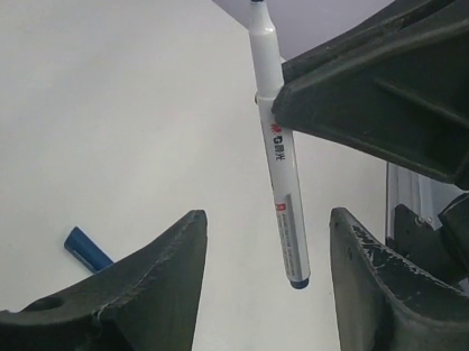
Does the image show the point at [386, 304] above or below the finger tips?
below
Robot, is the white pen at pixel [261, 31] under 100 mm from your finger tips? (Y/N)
Y
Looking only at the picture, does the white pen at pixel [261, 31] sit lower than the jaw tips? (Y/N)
N
